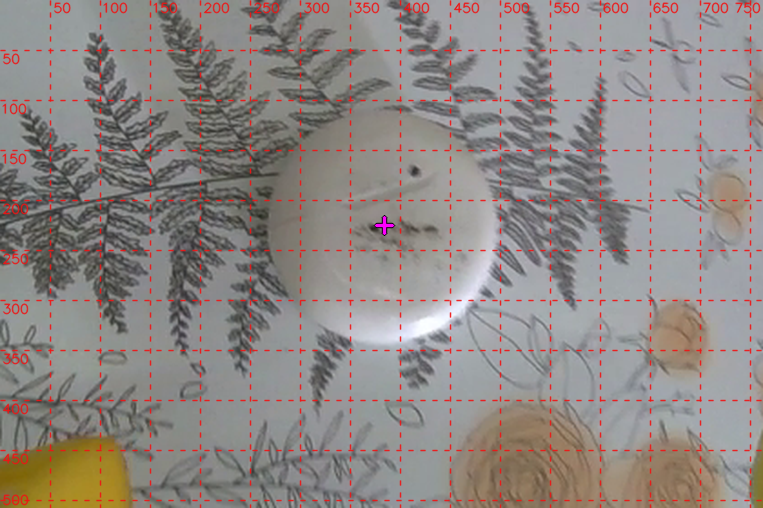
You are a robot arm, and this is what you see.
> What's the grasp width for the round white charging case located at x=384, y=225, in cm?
~4.8 cm
